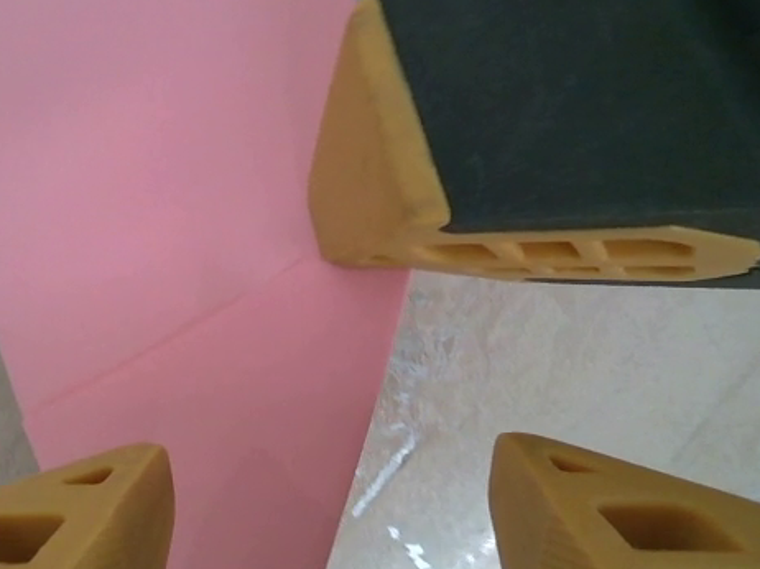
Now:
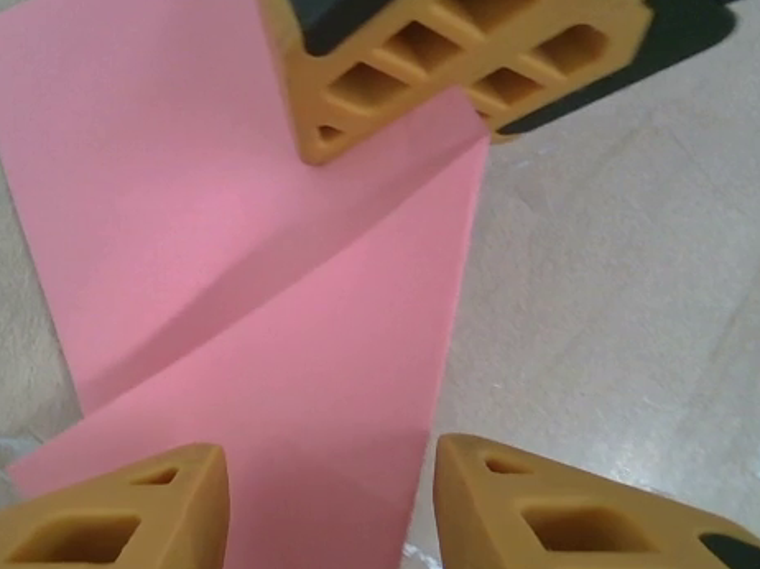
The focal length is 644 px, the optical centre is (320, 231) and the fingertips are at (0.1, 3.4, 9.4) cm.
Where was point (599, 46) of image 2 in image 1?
[677, 273]
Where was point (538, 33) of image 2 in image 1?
[649, 263]
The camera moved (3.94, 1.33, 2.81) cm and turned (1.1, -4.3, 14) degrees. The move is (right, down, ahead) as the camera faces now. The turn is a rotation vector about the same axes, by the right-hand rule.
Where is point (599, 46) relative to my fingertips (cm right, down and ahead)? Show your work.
Match in image 1: (677, 273)
Lens distortion: small
Corrected for the turn = (677, 273) rotated by (-1.1, 4.3, -14) degrees = (744, 190)
Shift in x = 744 − 599 = 145 px
Pixels from centre = 744 − 320 = 424 px
Depth = (focal length × move right − pixels from centre × move ahead) ÷ shift = (644 × 3.94 − 424 × 2.81) ÷ 145 = (2537.36 − 1191.44) ÷ 145 = 1345.92 ÷ 145 = 9.3 cm
Right of the camera = (x − centre x) × depth ÷ focal length = (599 − 320) × 9.3 ÷ 644 = 4.0 cm
Down from the camera = (y − centre y) × depth ÷ focal length = (46 − 231) × 9.3 ÷ 644 = -2.7 cm
From the fingertips = (right, down, depth) − fingertips = (4.0, -2.7, 9.3) − (0.1, 3.4, 9.4) = (3.9, -6.1, -0.1) cm
Between the fingers? no
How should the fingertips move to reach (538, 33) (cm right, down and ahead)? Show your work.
Match in image 1: (649, 263)
Lens distortion: small
Corrected for the turn = (649, 263) rotated by (-1.1, 4.3, -14) degrees = (711, 187)
Shift in x = 711 − 538 = 173 px
Pixels from centre = 711 − 320 = 391 px
Depth = (focal length × move right − pixels from centre × move ahead) ÷ shift = (644 × 3.94 − 391 × 2.81) ÷ 173 = (2537.36 − 1098.71) ÷ 173 = 1438.65 ÷ 173 = 8.3 cm
Right of the camera = (x − centre x) × depth ÷ focal length = (538 − 320) × 8.3 ÷ 644 = 2.8 cm
Down from the camera = (y − centre y) × depth ÷ focal length = (33 − 231) × 8.3 ÷ 644 = -2.6 cm
From the fingertips = (right, down, depth) − fingertips = (2.8, -2.6, 8.3) − (0.1, 3.4, 9.4) = (2.7, -6.0, -1.1) cm
Between the fingers? no
